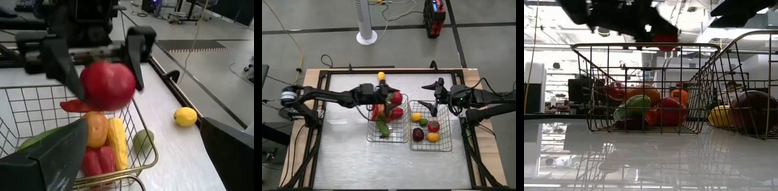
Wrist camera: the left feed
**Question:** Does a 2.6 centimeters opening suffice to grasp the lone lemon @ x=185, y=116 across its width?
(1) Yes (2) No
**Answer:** 2

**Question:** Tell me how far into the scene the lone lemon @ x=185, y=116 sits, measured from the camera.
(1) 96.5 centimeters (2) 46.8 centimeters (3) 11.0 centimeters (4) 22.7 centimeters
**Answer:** 2

